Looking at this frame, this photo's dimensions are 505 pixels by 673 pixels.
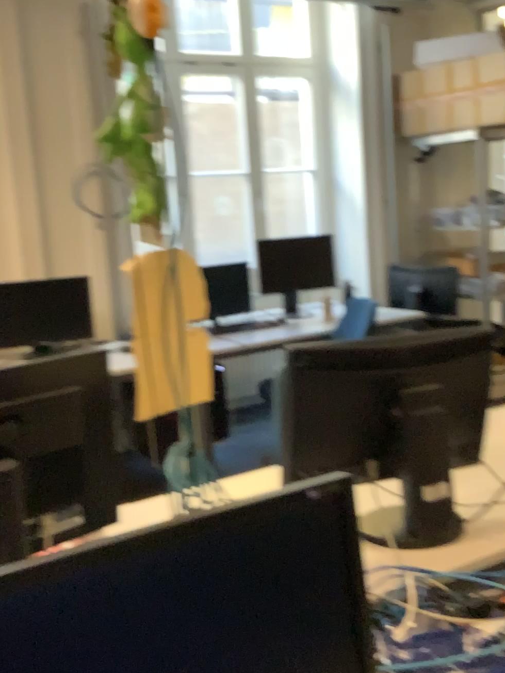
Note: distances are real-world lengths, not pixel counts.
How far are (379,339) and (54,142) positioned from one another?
137 inches

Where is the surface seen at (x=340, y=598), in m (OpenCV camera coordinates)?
(0.10, 0.29, 0.93)

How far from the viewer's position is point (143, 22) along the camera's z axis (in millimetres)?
1402

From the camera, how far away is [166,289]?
1.48 meters

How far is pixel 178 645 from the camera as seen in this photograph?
83cm

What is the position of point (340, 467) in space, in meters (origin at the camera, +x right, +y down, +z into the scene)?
(0.20, 0.30, 1.90)

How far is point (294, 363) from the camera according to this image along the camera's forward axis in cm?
182

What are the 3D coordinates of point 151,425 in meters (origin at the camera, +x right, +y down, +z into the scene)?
(-0.18, 0.16, 1.49)

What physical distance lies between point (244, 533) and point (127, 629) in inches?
5.8

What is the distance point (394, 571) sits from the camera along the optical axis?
5.58 feet

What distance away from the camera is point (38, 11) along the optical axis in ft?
15.5

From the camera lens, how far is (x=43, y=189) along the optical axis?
4.83 metres

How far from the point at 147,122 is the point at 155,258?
0.24 m

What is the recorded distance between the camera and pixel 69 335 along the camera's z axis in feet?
15.1

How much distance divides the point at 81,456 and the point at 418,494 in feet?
2.45

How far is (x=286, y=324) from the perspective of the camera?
474cm

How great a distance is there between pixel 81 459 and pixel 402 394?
0.71 meters
